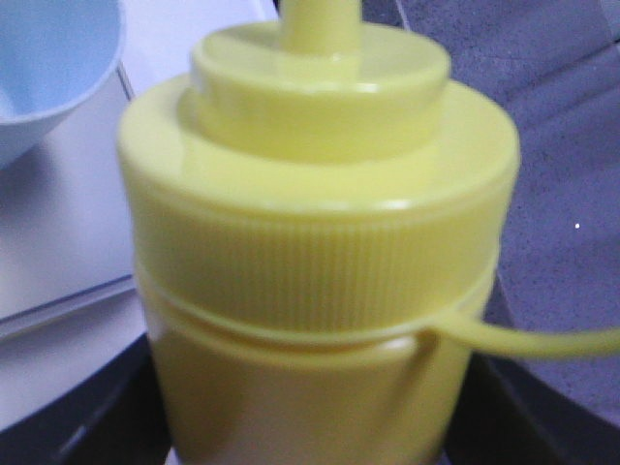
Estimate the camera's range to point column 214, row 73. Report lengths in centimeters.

Point column 214, row 73 sits about 6.4 centimeters away.

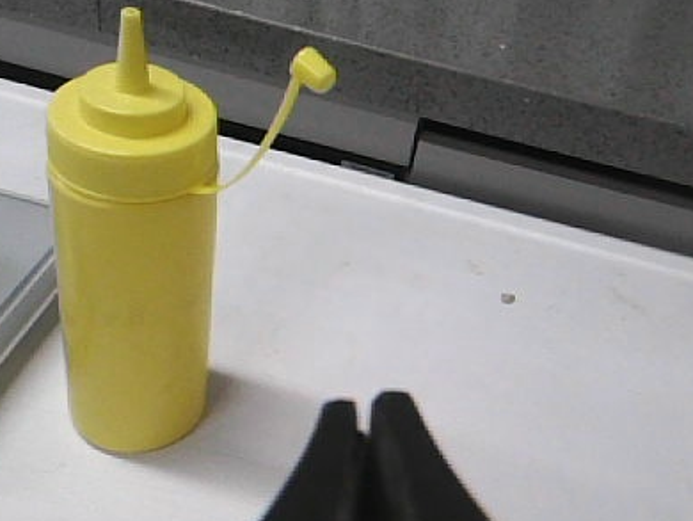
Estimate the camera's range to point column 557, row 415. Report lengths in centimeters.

Point column 557, row 415 sits about 45.5 centimeters away.

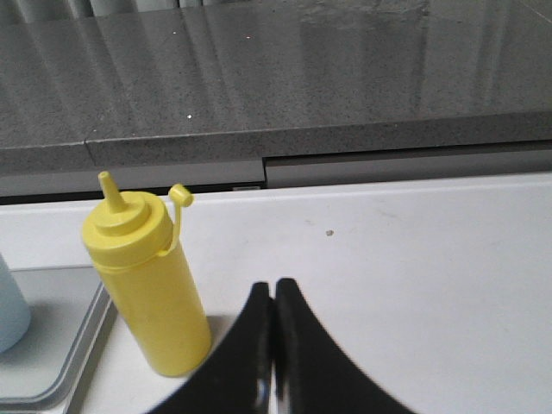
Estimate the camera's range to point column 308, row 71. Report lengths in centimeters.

Point column 308, row 71 sits about 64.3 centimeters away.

